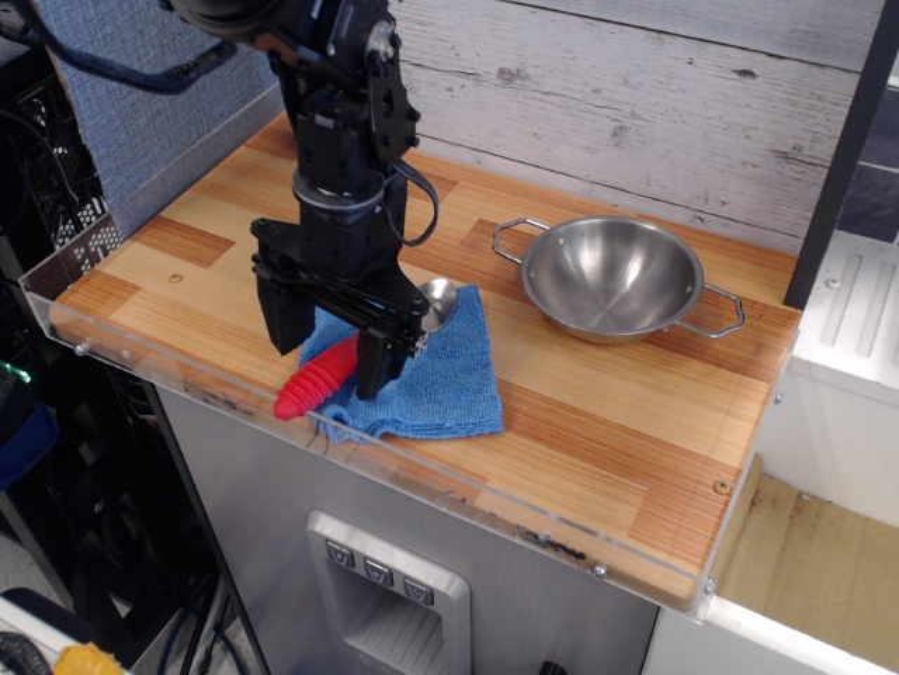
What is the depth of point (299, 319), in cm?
44.4
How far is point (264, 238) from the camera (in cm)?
40.9
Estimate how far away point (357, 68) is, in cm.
31.0
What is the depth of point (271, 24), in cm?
24.8
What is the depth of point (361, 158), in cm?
35.0
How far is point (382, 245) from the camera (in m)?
0.400
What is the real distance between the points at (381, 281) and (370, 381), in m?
0.051
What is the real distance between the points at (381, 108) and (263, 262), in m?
0.118
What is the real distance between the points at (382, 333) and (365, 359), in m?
0.021
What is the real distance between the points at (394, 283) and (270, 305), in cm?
7.2
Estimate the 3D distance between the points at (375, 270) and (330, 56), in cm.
12.5
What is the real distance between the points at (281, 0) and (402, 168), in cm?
13.9
